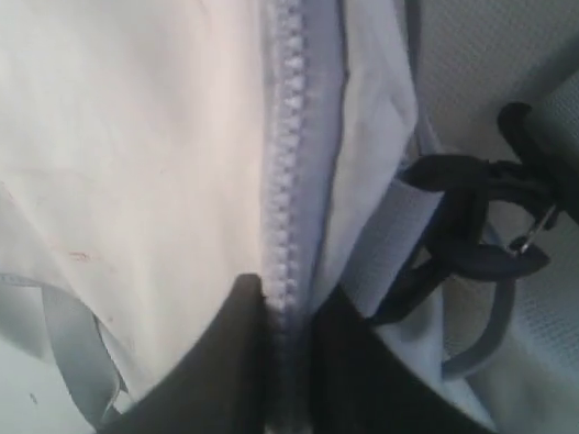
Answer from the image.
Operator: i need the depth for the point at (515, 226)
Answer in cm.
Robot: 16.9 centimeters
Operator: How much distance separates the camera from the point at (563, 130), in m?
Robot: 0.154 meters
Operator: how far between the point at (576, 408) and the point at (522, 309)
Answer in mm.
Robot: 36 millimeters
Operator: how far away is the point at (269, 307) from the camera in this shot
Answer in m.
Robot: 0.100 meters
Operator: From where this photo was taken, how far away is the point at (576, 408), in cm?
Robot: 18.1 centimeters
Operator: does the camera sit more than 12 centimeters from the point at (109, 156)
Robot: yes
